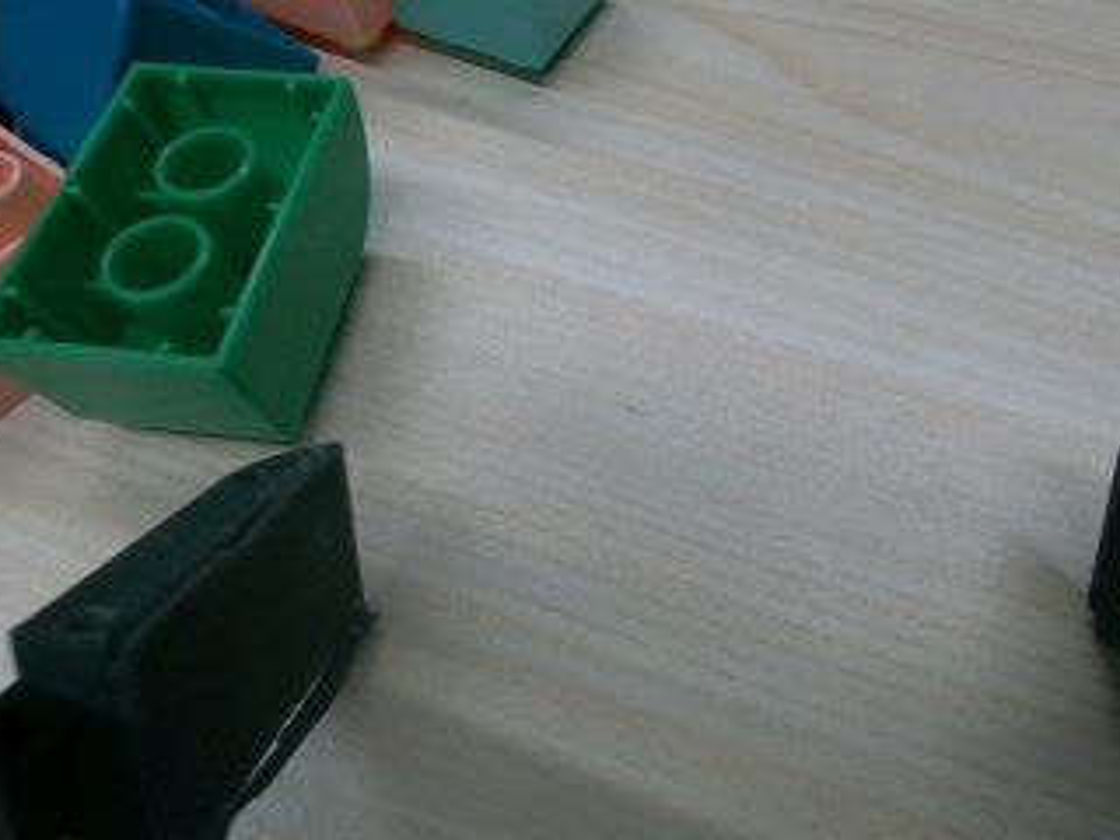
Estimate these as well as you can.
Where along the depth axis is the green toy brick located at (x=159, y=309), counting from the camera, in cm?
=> 9.3
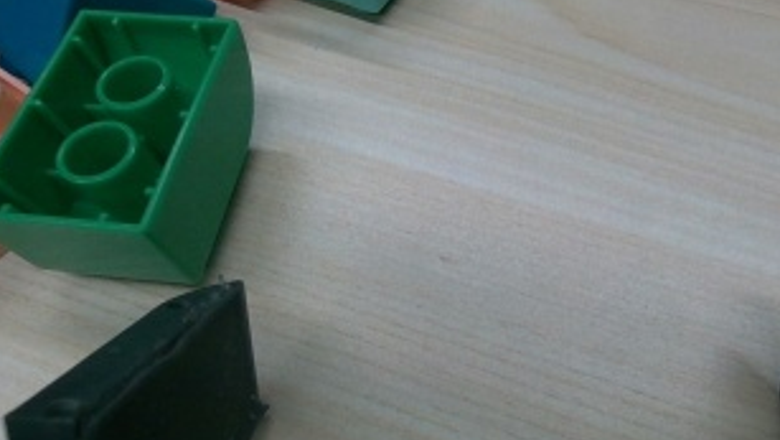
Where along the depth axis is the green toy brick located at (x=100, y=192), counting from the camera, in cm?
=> 9.3
